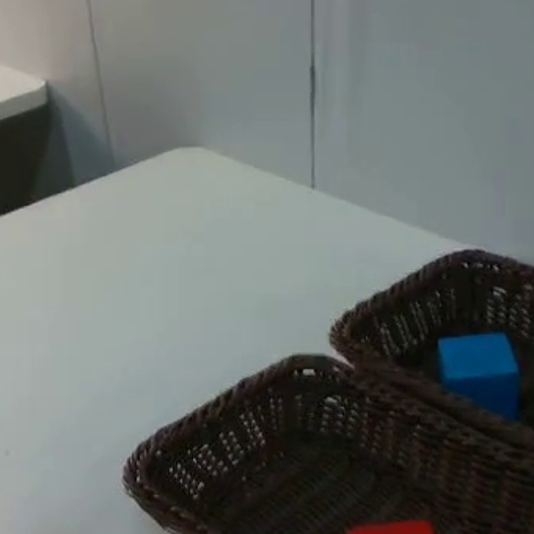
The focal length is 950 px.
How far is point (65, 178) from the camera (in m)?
1.47
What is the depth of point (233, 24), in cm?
106.5
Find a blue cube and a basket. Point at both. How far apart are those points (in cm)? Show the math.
Blue cube: pixel (479, 371), depth ≈ 67.4 cm
Basket: pixel (308, 453), depth ≈ 69.4 cm
Gap in the image plane ≈ 13.3 cm
Depth gap = 69.4 − 67.4 = 2.0 cm
Total distance = √(gap in the image plane² + depth gap²) = √(13.3² + 2.0²) = 13.4 cm
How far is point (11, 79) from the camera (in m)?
1.42
